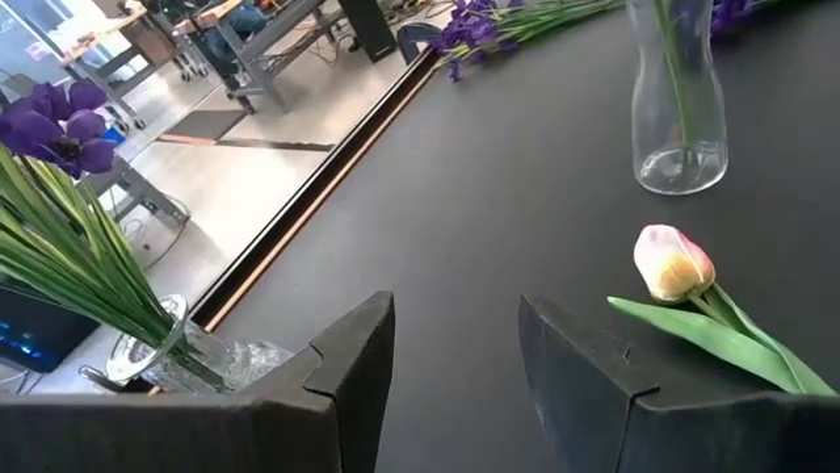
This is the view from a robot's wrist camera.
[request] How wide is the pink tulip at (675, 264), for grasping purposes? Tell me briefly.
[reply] Measured across, the pink tulip at (675, 264) comes to 3.3 centimetres.
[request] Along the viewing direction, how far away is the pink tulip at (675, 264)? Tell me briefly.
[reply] The pink tulip at (675, 264) has a depth from the camera of 22.8 centimetres.
